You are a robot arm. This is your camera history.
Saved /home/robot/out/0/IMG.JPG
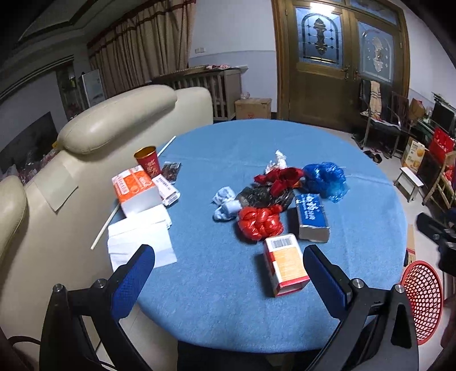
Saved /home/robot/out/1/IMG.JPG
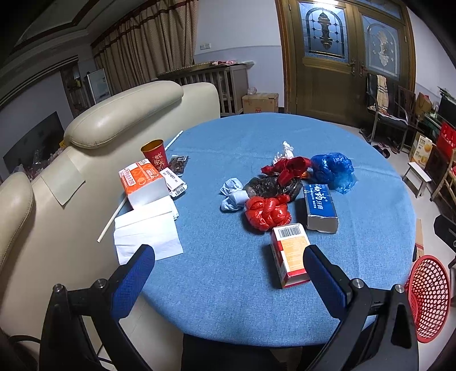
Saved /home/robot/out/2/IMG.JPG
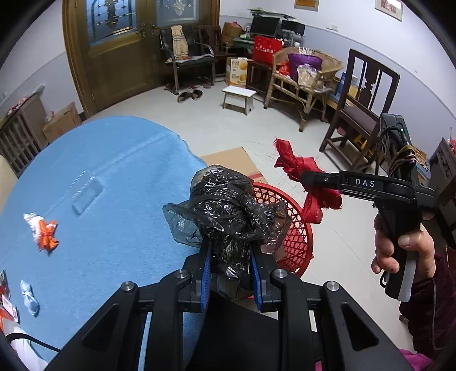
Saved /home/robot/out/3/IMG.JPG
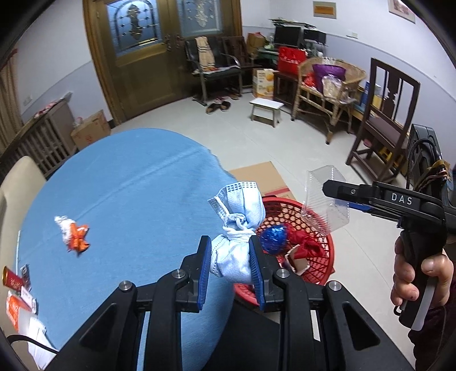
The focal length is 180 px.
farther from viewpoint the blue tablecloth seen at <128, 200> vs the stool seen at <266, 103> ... The stool
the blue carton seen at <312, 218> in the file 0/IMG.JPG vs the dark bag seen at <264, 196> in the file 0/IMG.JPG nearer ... The blue carton
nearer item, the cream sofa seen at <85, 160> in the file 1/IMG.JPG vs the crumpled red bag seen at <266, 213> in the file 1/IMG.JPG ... The crumpled red bag
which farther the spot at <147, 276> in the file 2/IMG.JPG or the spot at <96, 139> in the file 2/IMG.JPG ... The spot at <96, 139> in the file 2/IMG.JPG
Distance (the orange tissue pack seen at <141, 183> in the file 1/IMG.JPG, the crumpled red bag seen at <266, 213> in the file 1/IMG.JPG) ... 0.250 metres
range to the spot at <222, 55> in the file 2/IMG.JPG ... 1.823 metres
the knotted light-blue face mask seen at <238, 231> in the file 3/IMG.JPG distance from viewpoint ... 0.125 metres
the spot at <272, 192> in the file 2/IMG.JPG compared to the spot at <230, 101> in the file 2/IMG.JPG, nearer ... The spot at <272, 192> in the file 2/IMG.JPG
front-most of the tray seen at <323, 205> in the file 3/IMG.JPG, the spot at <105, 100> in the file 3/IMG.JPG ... The tray seen at <323, 205> in the file 3/IMG.JPG
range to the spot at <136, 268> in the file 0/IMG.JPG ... 0.082 metres
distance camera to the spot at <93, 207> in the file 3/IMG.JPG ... 0.348 metres
